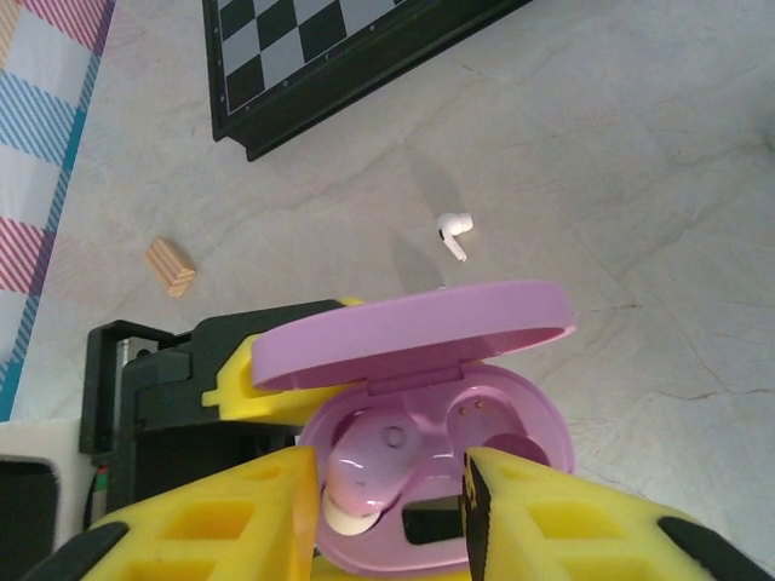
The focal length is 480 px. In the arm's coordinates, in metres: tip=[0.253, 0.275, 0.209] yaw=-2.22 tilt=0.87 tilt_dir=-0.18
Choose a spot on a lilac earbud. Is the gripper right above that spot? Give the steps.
Lilac earbud: at (369, 465)
Spot straight below the gripper: (392, 471)
Error right in the picture ≈ -0.005 m
Error up in the picture ≈ 0.001 m
Picture right, in the arm's axes = (cos(yaw), sin(yaw)) = (cos(-2.22), sin(-2.22)) = (-0.605, -0.797)
Picture up, in the arm's axes = (-sin(yaw), cos(yaw)) = (0.797, -0.605)
Move = error right · picture right + error up · picture up = -0.005 · (-0.605, -0.797) + 0.001 · (0.797, -0.605) = (0.004, 0.003) m
Target = tip + move = (0.253, 0.275) + (0.004, 0.003) = (0.257, 0.278) m
Distance to move = √(0.004² + 0.003²) = 0.005 m
Lined up (within 0.02 m)? 0.005 < 0.02, so yes
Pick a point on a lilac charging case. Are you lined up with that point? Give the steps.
Lilac charging case: at (424, 401)
Spot straight below the gripper: (392, 471)
Error right in the picture ≈ 0.004 m
Error up in the picture ≈ 0.014 m
Picture right, in the arm's axes = (cos(yaw), sin(yaw)) = (cos(-2.22), sin(-2.22)) = (-0.605, -0.797)
Picture up, in the arm's axes = (-sin(yaw), cos(yaw)) = (0.797, -0.605)
Move = error right · picture right + error up · picture up = 0.004 · (-0.605, -0.797) + 0.014 · (0.797, -0.605) = (0.009, -0.012) m
Target = tip + move = (0.253, 0.275) + (0.009, -0.012) = (0.262, 0.263) m
Distance to move = √(0.009² + (-0.012)²) = 0.015 m
Lined up (within 0.02 m)? 0.015 < 0.02, so yes
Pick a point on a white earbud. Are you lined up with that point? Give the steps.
White earbud: at (454, 234)
Spot straight below the gripper: (392, 471)
Error right in the picture ≈ -0.049 m (as if seen from straight overhead; perspective puts the point's pixel right of the landing spot)
Error up in the picture ≈ 0.130 m
Picture right, in the arm's axes = (cos(yaw), sin(yaw)) = (cos(-2.22), sin(-2.22)) = (-0.605, -0.797)
Picture up, in the arm's axes = (-sin(yaw), cos(yaw)) = (0.797, -0.605)
Move = error right · picture right + error up · picture up = -0.049 · (-0.605, -0.797) + 0.130 · (0.797, -0.605) = (0.133, -0.040) m
Target = tip + move = (0.253, 0.275) + (0.133, -0.040) = (0.386, 0.235) m
Distance to move = √(0.133² + (-0.040)²) = 0.139 m
Lined up (within 0.02 m)? 0.139 ≥ 0.02, so no
